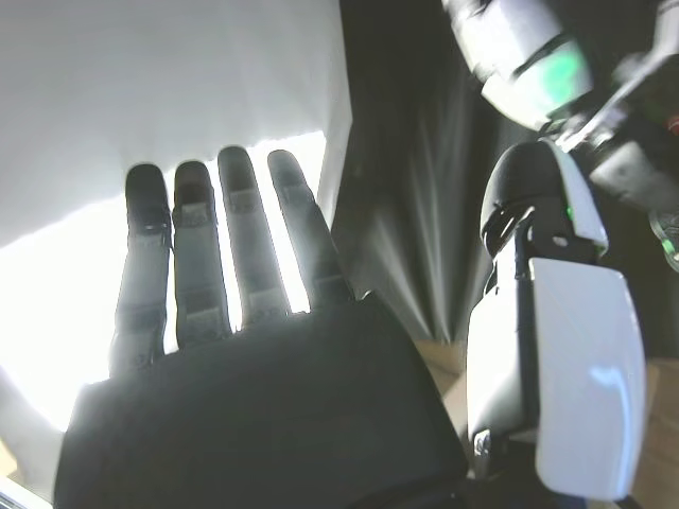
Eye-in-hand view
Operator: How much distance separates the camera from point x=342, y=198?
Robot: 25.2 inches
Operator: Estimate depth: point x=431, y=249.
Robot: 31.0 inches
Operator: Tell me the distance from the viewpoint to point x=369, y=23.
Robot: 19.2 inches
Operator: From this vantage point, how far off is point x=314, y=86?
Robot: 17.8 inches
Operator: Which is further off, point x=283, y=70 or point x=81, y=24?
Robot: point x=283, y=70
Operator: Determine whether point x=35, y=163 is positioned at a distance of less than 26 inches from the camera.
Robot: yes
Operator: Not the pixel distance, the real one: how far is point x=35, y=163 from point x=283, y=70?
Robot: 11.1 inches
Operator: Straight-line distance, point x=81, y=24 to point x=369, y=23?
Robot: 15.1 inches
